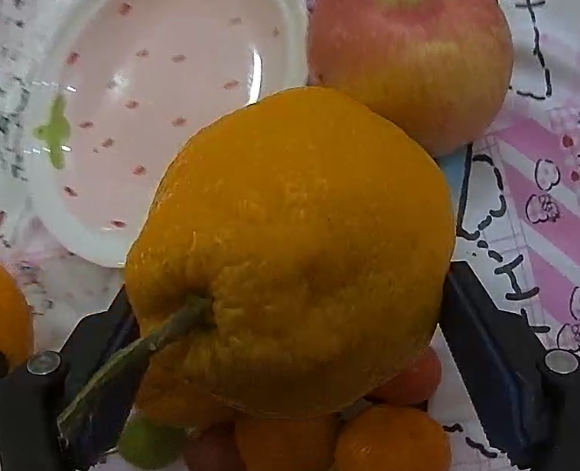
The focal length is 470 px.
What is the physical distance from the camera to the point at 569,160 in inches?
6.65

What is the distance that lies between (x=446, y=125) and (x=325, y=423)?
125 mm

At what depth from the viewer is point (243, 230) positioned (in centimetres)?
8.4

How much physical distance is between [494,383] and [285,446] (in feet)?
0.389

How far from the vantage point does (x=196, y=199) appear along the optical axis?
9.0cm

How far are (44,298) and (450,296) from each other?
0.846ft

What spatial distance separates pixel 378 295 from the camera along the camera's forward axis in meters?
0.096

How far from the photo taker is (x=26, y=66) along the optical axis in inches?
12.29

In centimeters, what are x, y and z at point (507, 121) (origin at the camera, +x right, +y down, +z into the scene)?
(9.4, -4.6, 18.4)

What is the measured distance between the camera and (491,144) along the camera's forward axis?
18.6cm

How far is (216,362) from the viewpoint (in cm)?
9.0

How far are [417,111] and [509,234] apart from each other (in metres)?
0.070

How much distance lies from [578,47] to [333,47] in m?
0.114

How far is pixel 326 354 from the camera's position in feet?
0.309

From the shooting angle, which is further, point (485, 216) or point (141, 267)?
point (485, 216)

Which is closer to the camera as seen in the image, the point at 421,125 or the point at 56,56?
the point at 421,125

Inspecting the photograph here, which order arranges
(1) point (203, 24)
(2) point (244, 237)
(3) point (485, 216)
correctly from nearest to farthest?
1. (2) point (244, 237)
2. (3) point (485, 216)
3. (1) point (203, 24)

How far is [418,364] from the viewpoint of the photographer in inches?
6.87

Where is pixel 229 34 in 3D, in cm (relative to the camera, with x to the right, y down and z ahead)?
(-3.5, -11.2, 24.8)

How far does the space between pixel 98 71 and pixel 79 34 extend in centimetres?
3.1

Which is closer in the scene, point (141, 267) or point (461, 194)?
point (141, 267)

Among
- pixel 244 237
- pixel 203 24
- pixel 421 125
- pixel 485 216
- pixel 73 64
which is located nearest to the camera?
pixel 244 237

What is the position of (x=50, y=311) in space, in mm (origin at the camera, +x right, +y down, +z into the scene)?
(-150, 54, 271)
